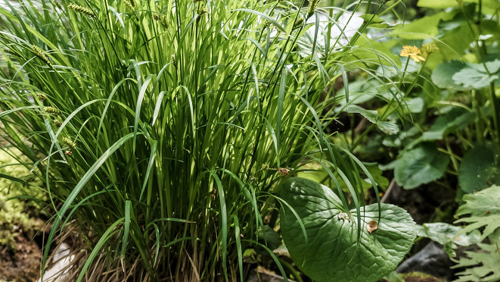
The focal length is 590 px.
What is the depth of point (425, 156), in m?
1.031
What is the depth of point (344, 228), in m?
0.702
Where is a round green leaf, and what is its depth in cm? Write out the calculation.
Pixel: (343, 234)
Opposite edges: (281, 214), (404, 256)
Size in pixels = √((404 − 281)² + (256 − 214)²) = 130 px
Real size ≈ 15.4 cm
Distance = focal length × real size ÷ size in pixels = 590 × 15.4 ÷ 130 = 69.9 cm
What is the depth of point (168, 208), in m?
0.681
